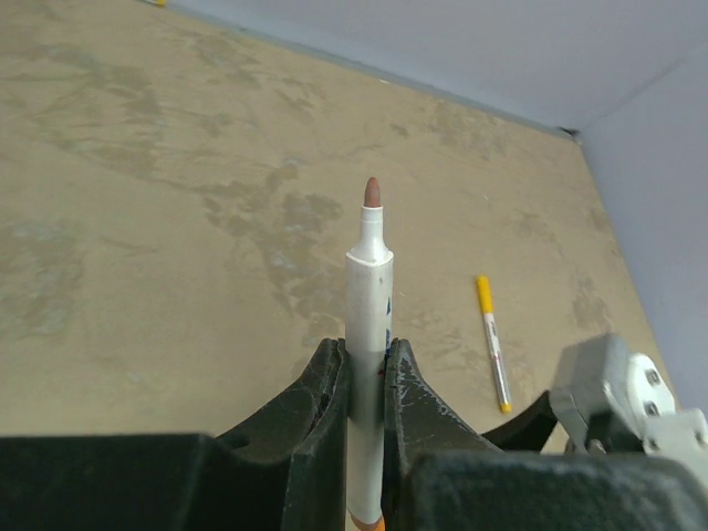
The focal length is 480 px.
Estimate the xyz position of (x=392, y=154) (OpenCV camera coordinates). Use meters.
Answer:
(0.043, -0.121, 0.521)

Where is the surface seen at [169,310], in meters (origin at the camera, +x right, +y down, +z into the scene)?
(-0.125, 0.031, 0.338)

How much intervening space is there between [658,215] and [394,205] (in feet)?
1.576

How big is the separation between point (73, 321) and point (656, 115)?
81.2 centimetres

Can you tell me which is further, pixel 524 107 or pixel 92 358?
pixel 524 107

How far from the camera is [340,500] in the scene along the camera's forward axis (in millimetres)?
89

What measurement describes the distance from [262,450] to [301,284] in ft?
1.083

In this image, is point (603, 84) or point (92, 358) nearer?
point (92, 358)

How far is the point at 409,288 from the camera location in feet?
1.497

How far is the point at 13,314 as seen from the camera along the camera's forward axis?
293mm

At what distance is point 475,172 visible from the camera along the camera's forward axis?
0.590 metres

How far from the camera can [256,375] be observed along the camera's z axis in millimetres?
350

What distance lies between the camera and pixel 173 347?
329mm

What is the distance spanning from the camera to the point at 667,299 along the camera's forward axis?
68.2 centimetres

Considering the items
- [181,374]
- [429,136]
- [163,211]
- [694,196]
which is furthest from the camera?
[694,196]

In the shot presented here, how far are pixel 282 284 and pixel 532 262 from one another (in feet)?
1.105

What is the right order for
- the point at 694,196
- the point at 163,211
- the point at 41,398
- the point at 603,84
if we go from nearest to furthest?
the point at 41,398 < the point at 163,211 < the point at 694,196 < the point at 603,84

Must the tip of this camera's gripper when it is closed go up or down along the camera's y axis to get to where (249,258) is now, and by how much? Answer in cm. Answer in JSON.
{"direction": "up", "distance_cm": 3.1}

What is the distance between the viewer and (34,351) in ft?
0.954

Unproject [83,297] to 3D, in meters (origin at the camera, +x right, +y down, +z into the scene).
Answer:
(-0.170, 0.020, 0.315)

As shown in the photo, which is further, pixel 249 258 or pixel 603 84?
pixel 603 84

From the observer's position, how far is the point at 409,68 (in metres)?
0.604

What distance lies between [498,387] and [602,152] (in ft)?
1.751

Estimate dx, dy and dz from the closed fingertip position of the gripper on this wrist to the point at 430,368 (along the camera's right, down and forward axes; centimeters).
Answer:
(6.5, 6.9, 28.3)

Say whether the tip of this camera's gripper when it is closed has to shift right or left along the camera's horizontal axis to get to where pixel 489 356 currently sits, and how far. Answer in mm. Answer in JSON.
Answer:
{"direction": "right", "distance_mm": 133}

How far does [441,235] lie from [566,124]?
0.444 metres

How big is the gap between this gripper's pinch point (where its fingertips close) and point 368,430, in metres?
0.027
